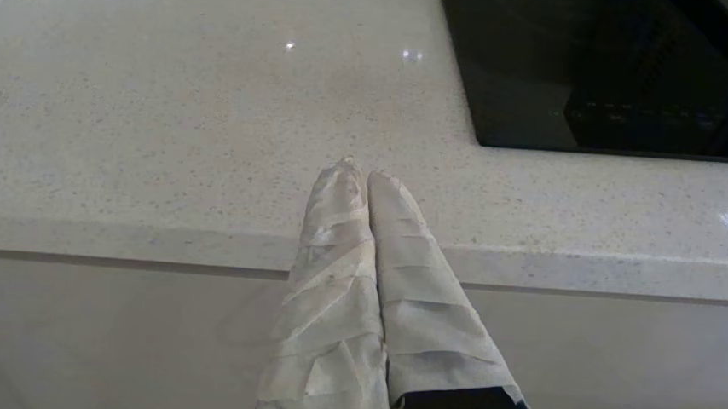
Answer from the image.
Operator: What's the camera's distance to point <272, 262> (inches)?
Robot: approx. 14.5 in
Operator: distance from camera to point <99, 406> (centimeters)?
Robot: approx. 53.7 cm
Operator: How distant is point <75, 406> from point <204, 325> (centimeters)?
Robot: approx. 22.3 cm
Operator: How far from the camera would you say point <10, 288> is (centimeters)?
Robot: approx. 40.1 cm
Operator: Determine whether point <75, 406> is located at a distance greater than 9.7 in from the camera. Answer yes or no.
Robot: yes
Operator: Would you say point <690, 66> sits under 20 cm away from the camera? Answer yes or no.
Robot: no
